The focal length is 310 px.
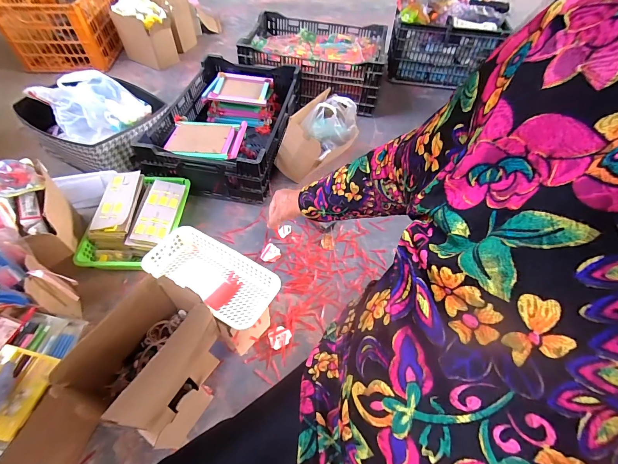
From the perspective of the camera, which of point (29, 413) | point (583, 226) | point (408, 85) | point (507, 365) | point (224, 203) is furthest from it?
point (408, 85)

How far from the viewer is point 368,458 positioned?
20.5cm

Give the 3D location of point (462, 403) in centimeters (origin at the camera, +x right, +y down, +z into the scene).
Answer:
(8.3, 9.3, 17.0)

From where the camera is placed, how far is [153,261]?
0.649 m

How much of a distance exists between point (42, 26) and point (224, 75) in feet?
3.135

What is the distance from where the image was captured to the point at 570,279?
0.134 metres

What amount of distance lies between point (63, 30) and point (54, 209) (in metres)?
1.250

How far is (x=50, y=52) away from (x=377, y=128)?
5.415 ft

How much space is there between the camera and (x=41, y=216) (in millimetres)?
712

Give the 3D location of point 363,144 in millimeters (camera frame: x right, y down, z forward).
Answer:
(227, -364, 1272)

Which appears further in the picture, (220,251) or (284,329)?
(284,329)

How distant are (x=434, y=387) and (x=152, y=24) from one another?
72.26 inches

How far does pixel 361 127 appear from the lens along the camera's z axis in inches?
51.31

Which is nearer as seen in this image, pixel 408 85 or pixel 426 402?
pixel 426 402

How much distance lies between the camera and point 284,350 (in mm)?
758

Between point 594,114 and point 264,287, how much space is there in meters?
0.583

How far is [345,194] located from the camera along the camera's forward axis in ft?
1.546

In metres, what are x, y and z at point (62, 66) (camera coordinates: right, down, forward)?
(-1.286, -0.866, 1.563)

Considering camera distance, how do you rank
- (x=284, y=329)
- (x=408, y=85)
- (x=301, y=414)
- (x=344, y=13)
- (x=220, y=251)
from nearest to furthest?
(x=301, y=414) < (x=220, y=251) < (x=284, y=329) < (x=408, y=85) < (x=344, y=13)

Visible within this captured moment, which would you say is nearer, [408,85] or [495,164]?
[495,164]

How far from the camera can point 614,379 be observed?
121mm

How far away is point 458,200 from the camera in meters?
0.185

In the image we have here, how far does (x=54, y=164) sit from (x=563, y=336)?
4.954 ft
